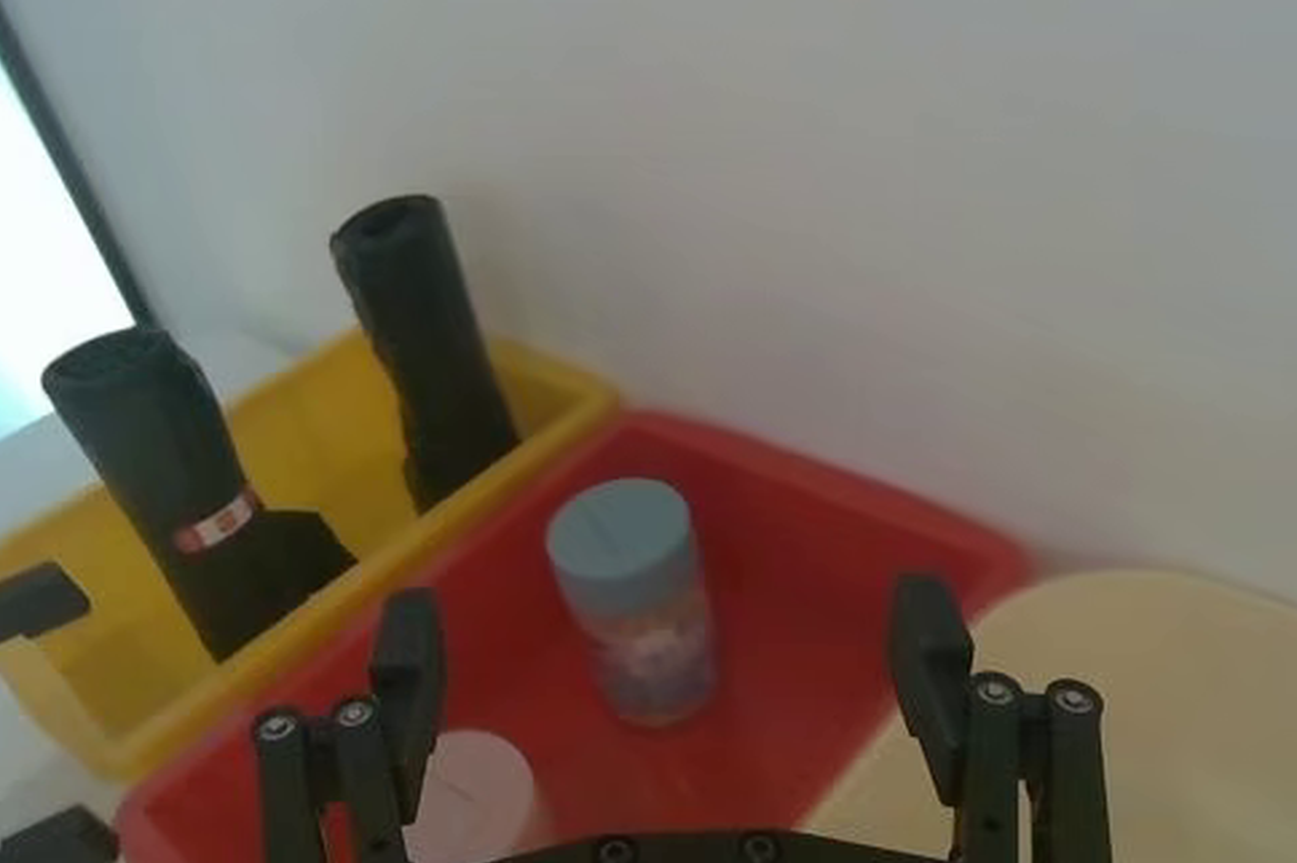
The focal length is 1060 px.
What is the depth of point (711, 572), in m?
0.427
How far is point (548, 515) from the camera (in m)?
0.409
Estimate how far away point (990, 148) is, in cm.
26.7
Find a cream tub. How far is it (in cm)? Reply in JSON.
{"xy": [665, 633], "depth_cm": 35.5}
